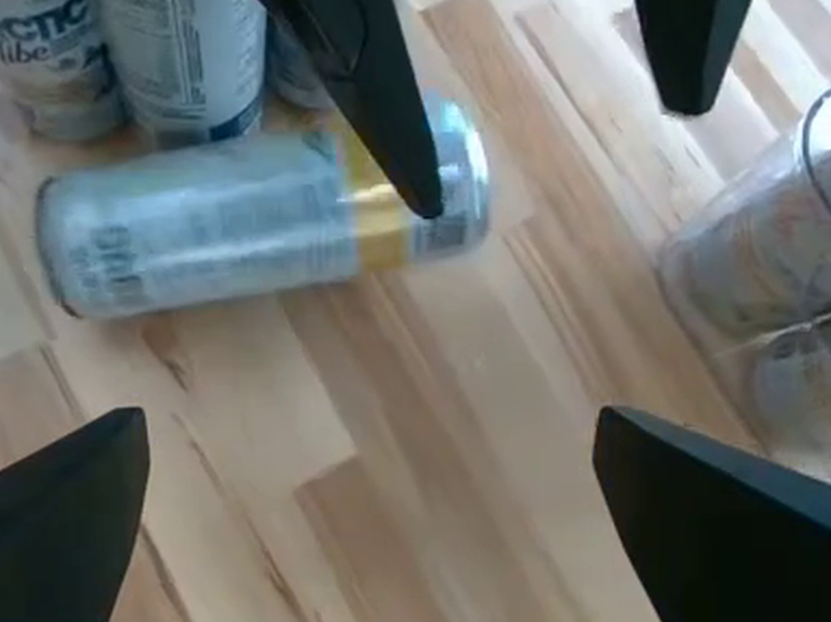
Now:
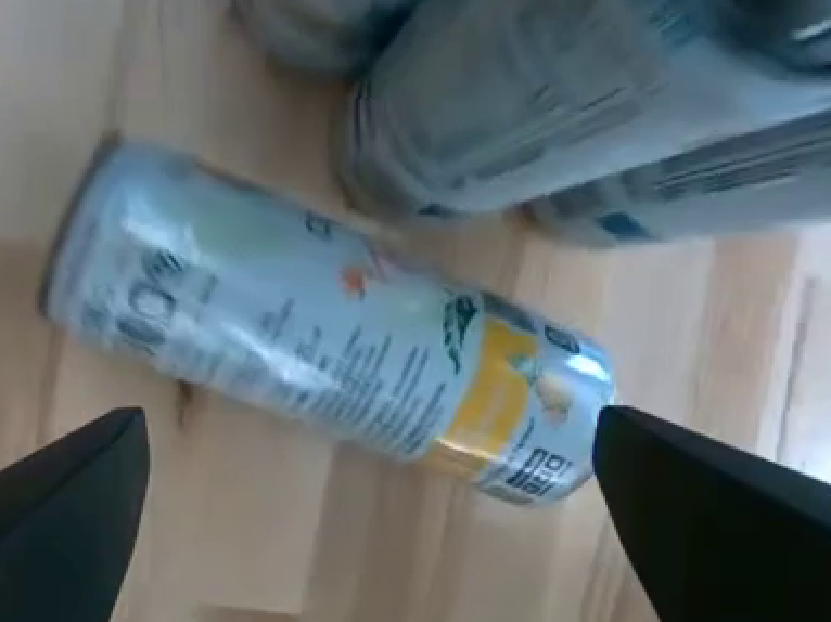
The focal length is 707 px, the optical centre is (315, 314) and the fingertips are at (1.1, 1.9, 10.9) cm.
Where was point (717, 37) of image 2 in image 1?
out of view
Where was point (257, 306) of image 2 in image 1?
[184, 226]
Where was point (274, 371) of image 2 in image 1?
[223, 258]
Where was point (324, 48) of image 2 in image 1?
[92, 103]
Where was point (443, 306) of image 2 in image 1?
[300, 140]
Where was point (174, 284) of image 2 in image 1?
[123, 245]
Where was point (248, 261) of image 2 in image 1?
[161, 194]
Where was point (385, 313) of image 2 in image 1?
[270, 168]
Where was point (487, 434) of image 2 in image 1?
[388, 209]
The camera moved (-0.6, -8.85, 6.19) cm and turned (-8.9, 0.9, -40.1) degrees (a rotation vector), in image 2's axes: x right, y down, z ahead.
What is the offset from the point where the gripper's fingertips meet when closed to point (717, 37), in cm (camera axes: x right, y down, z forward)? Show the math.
Match in image 1: out of view, so can't triangulate
Depth ≈ 9.3 cm
Right of the camera = (x - centre x) × depth / focal length = (717 - 315) × 9.3 / 707 = 5.3 cm
Down from the camera = (y - centre y) × depth / focal length = (37 - 314) × 9.3 / 707 = -3.6 cm
Offset = (right, down, depth) - fingertips = (5.3, -3.6, 9.3) - (1.1, 1.9, 10.9) = (4.2, -5.5, -1.6) cm
Between the fingers? no
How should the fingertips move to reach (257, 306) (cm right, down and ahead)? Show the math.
Match in image 1: (184, 226)
Lens distortion: small
Without the rotation = (184, 226) rotated by (8.9, -0.9, 40.1) degrees = (297, 49)
Disparity in y = 49 - 306 = -257 px
Pixels from centre = 49 - 314 = -265 px
Depth = (focal length × move down - pixels from centre × move ahead) / disparity = (707 × (-8.85) - (-265) × 6.19) / (-257) = (-6256.95 - (-1640.35)) / (-257) = -4616.6 / (-257) = 18.0 cm
Right of the camera = (x - centre x) × depth / focal length = (257 - 315) × 18.0 / 707 = -1.5 cm
Down from the camera = (y - centre y) × depth / focal length = (306 - 314) × 18.0 / 707 = -0.2 cm
Offset = (right, down, depth) - fingertips = (-1.5, -0.2, 18.0) - (1.1, 1.9, 10.9) = (-2.6, -2.1, 7.1) cm
Between the fingers? no
